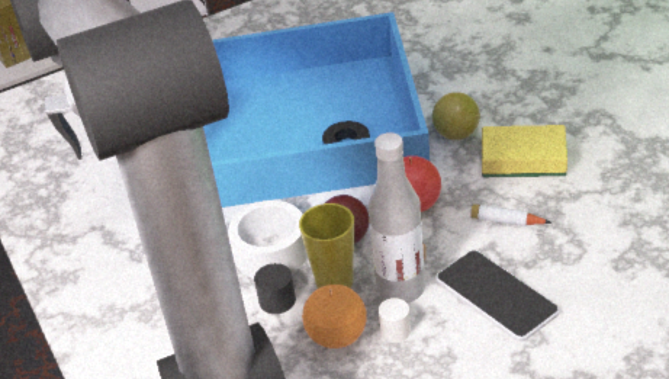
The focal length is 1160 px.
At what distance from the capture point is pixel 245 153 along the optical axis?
5.458 ft

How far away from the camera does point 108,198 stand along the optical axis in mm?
1623

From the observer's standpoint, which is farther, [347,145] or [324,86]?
[324,86]

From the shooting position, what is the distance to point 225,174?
5.077ft

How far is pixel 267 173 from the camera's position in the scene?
1.554 meters

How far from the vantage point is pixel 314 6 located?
1.943m

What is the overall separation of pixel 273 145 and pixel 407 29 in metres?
0.339

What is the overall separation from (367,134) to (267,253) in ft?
0.931

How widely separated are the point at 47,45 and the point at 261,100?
58.9 centimetres

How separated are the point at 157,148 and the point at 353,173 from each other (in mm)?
644

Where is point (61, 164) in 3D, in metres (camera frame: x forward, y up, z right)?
(1.690, 0.036, -0.399)

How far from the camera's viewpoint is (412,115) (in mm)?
1624

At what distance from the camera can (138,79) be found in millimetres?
904

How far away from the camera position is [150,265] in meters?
1.053

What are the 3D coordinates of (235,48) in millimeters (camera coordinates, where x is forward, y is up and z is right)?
(1767, 213, -150)
